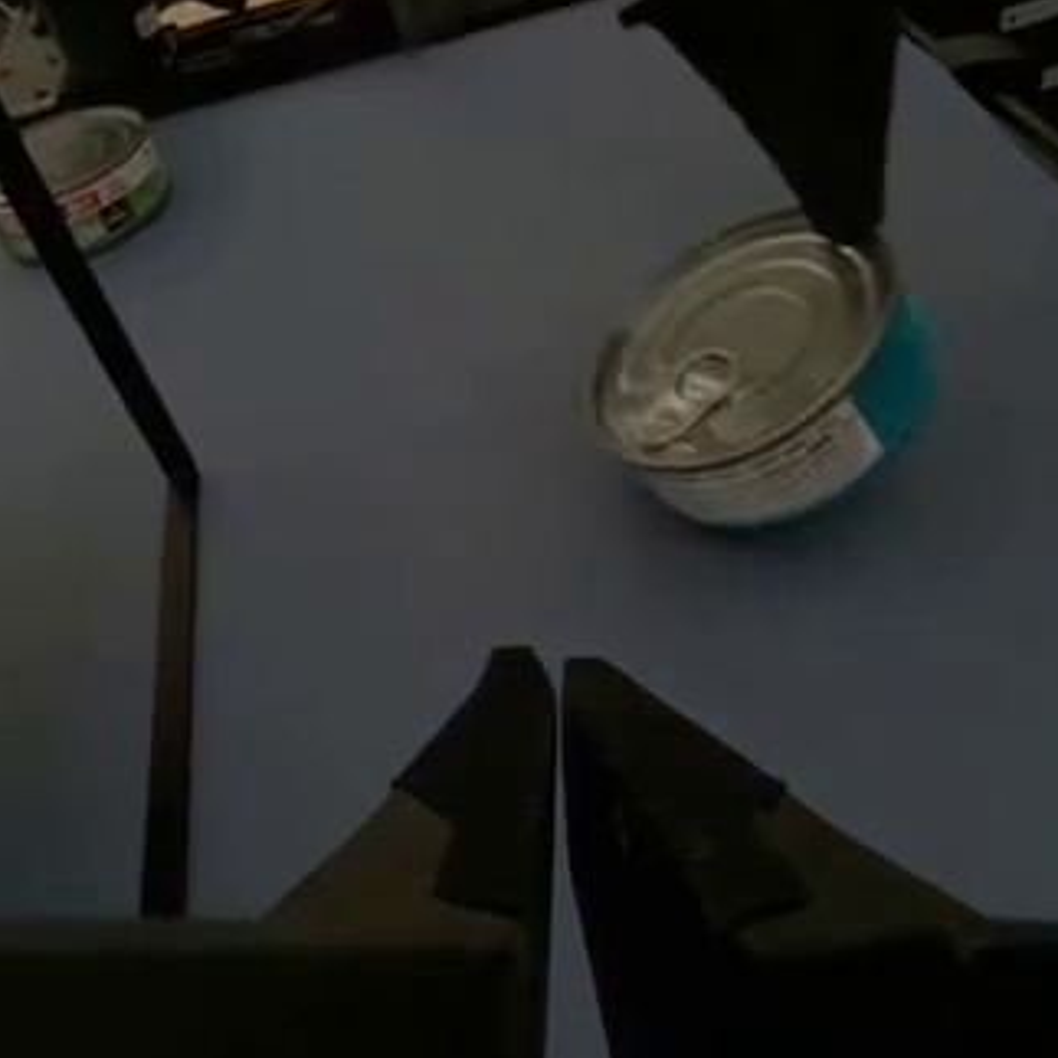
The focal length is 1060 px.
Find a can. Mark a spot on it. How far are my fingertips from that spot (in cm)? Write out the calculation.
Where the fingertips would meet: at (570, 712), depth ~ 11.0 cm
Can: at (761, 391), depth ~ 26.3 cm
Forward = object depth - fingertip depth = 26.3 - 11.0 = 15.3 cm
Right of the fingertips ~ 6.2 cm
Down from the fingertips ~ -5.3 cm
Distance = sqrt(forward**2 + right**2 + down**2) = sqrt(15.3**2 + 6.2**2 + (-5.3)**2) = 17.3 cm
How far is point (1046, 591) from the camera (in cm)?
25.9
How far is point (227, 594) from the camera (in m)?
0.31
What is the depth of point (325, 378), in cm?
37.8
